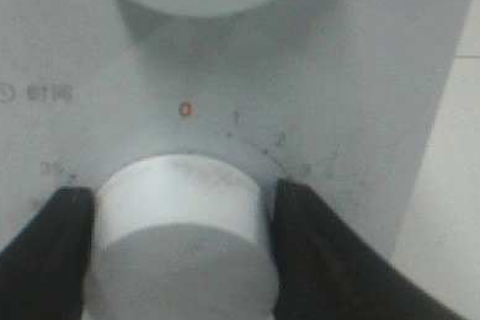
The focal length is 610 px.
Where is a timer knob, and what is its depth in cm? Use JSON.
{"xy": [182, 278], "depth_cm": 11.0}
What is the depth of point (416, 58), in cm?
10.8
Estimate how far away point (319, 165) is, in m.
0.12
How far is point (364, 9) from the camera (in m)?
0.10
